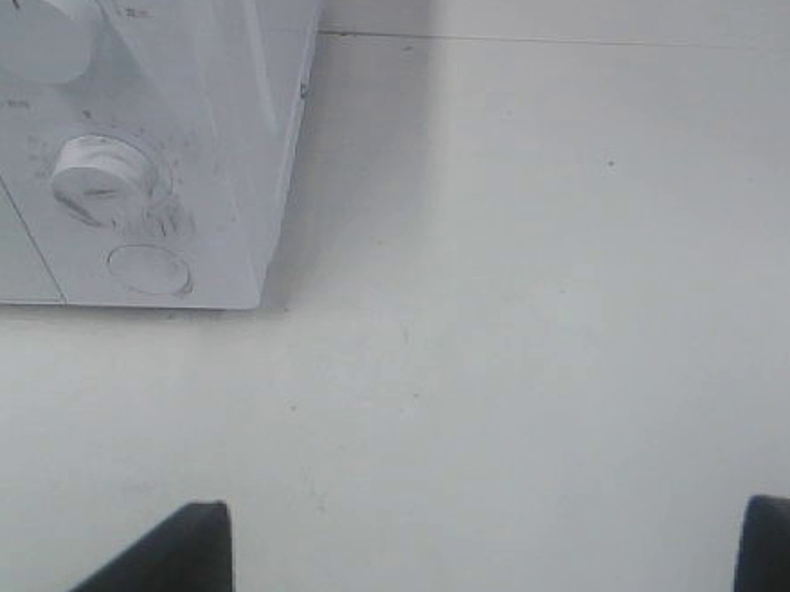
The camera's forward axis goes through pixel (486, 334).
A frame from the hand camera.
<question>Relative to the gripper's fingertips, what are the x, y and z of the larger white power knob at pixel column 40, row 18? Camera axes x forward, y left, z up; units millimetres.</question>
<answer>(169, 142, 131)</answer>
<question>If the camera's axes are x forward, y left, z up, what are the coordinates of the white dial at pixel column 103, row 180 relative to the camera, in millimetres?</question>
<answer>(346, 146, 57)</answer>
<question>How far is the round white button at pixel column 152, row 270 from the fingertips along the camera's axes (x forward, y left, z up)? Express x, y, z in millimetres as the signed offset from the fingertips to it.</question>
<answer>(295, 153, 59)</answer>
